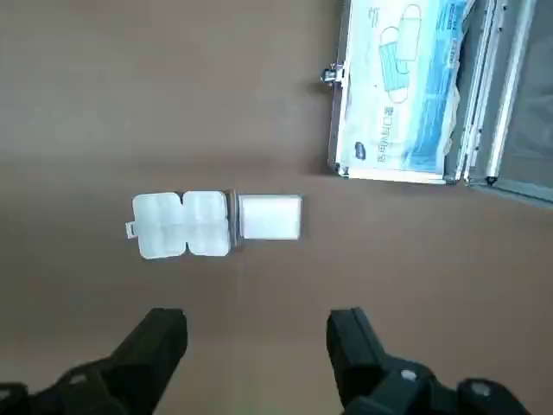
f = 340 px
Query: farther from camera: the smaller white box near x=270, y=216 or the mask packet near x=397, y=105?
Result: the smaller white box
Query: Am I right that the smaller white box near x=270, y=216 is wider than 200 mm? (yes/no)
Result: no
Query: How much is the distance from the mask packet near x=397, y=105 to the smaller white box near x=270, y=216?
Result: ~24.9 cm
